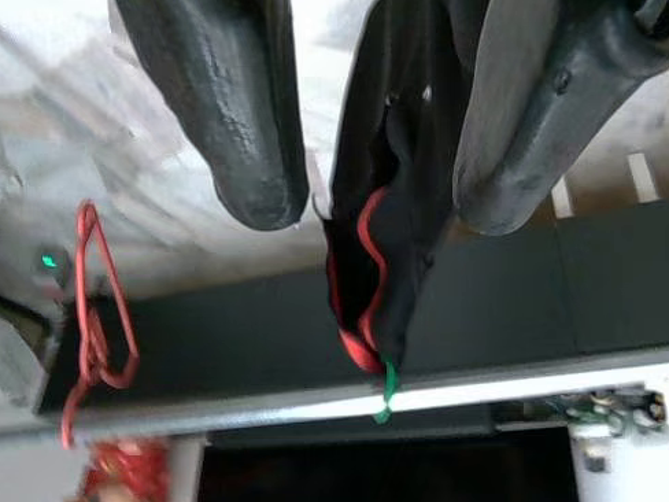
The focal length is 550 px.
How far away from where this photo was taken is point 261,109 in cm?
6.6

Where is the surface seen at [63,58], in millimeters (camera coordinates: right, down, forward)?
(-608, -434, 1268)

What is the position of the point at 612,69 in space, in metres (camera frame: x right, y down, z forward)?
(0.034, -0.022, 0.065)

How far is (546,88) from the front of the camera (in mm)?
66

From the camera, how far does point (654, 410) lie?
41.90 inches

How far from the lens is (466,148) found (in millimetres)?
96

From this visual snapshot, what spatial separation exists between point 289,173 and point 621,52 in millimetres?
47

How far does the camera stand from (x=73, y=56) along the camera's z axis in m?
1.263

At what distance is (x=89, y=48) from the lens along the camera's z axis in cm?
122.9

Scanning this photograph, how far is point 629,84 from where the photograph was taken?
0.065 m

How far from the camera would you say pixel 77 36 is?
1.209 metres

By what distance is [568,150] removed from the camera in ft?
0.229

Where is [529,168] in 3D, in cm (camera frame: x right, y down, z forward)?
(2.7, -1.2, 7.4)
